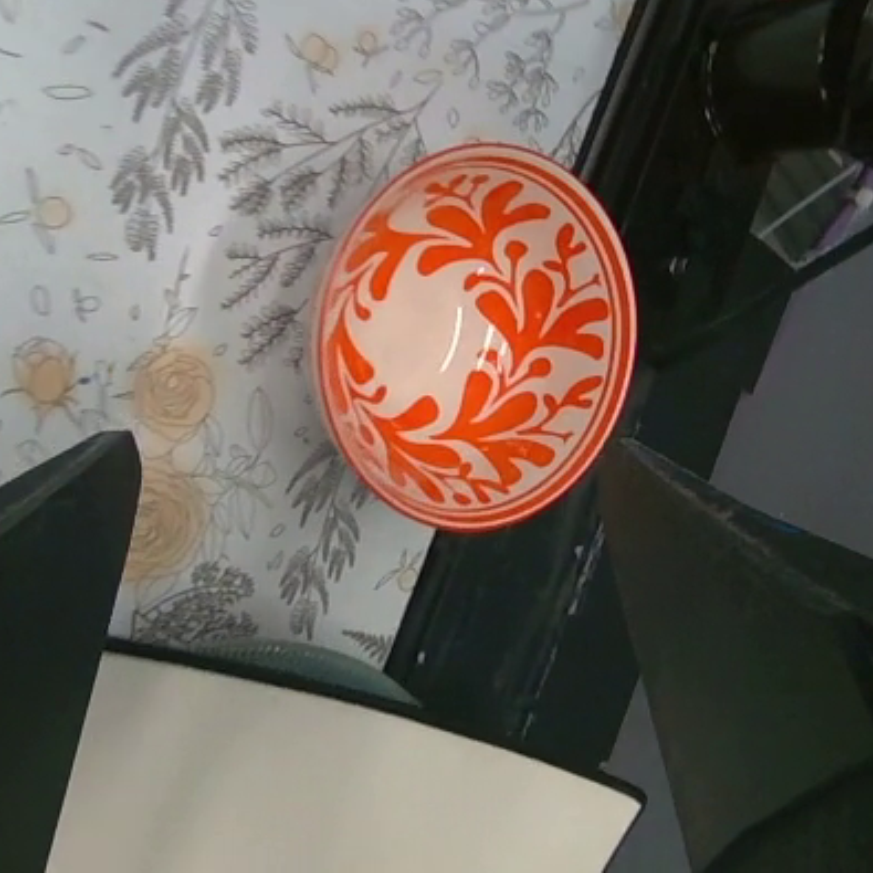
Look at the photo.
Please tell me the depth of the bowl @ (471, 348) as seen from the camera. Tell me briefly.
The bowl appears at a camera distance of 30.6 cm.
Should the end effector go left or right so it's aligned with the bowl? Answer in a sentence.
With respect to the fingers, the bowl is located on the right.
